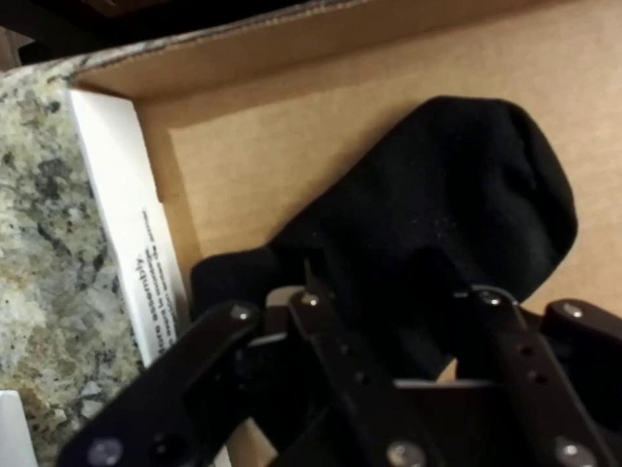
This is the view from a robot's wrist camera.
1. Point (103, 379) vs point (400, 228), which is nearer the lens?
point (400, 228)
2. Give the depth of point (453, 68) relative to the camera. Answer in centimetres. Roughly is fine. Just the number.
17
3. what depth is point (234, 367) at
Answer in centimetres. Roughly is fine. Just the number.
11
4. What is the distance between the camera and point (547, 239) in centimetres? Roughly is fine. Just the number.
17
